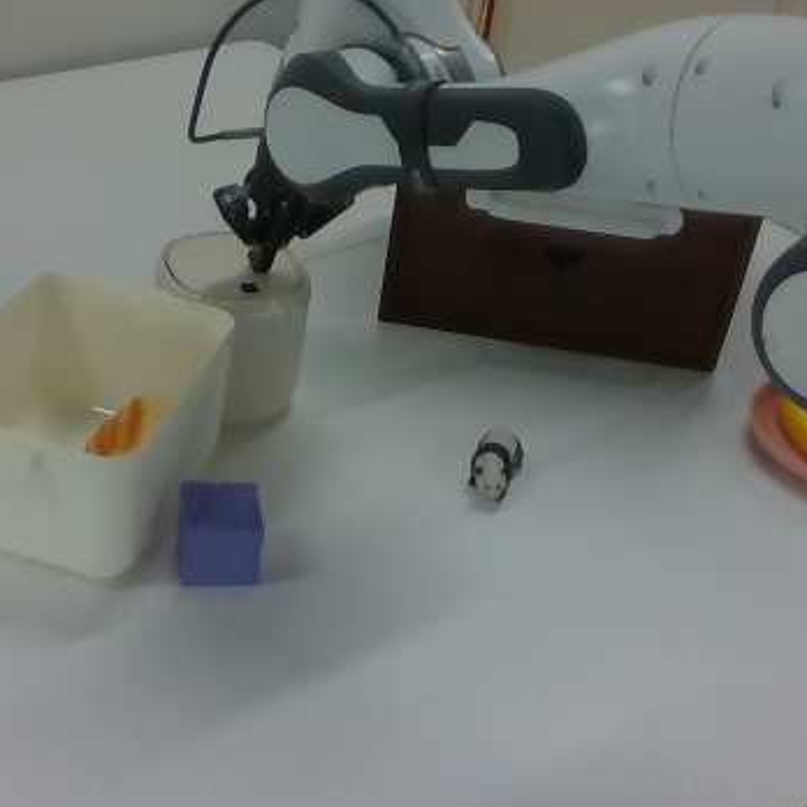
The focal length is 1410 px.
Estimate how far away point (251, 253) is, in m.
1.23
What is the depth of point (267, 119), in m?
0.94
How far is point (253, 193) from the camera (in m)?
1.15
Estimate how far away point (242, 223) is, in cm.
117.3
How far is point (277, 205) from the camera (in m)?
1.16
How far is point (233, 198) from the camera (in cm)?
115.4
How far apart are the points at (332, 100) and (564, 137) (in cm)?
17.1
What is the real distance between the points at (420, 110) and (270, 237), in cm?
36.5
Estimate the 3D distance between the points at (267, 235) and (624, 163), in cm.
45.5
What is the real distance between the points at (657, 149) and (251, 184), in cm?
44.3
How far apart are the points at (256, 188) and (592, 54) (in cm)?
39.2
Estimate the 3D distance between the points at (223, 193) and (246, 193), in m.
0.02
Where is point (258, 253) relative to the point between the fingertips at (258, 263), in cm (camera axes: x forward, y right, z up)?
-2.3, 0.1, 0.6
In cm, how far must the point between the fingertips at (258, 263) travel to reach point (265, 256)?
2.6
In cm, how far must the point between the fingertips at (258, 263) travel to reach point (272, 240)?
4.8
